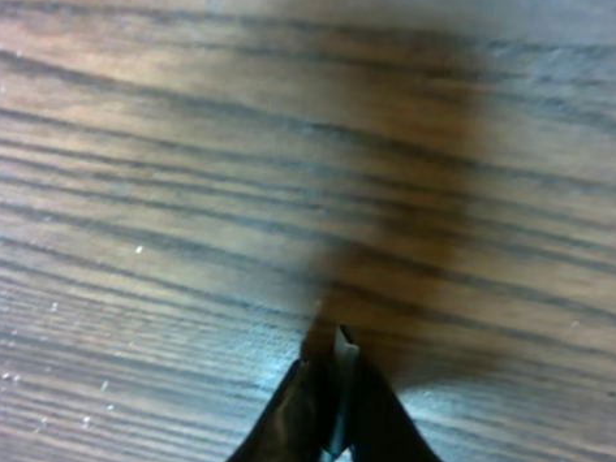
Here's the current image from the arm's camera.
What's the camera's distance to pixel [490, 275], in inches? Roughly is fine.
about 3 inches

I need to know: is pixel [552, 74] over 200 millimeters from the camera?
no

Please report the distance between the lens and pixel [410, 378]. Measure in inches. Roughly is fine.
about 4 inches

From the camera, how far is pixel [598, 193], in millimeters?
about 74 millimeters

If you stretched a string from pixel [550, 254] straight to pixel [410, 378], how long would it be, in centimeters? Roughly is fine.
about 4 centimeters

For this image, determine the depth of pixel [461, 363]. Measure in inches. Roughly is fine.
about 4 inches

